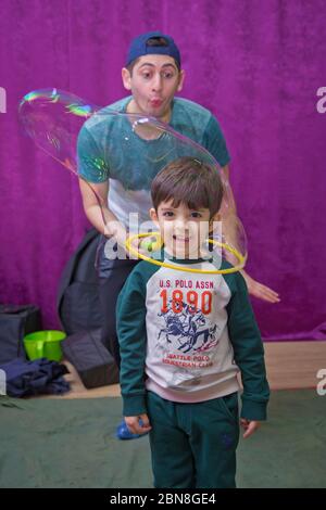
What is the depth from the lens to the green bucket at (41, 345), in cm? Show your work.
Opposite edges: (23, 338), (65, 338)
Real span across the line of sight ≈ 19.6 cm
Span in the image = 65 − 23 = 42 px
Focal length ≈ 590 px
Distance = focal length × real span ÷ span in the image = 590 × 19.6 ÷ 42 = 275.3 cm
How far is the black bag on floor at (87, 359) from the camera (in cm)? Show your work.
Opposite edges: (76, 333), (103, 386)
Real span across the line of sight ≈ 25.5 cm
Span in the image = √((103 − 76)² + (386 − 333)²) = 59 px
Distance = focal length × real span ÷ span in the image = 590 × 25.5 ÷ 59 = 255.0 cm
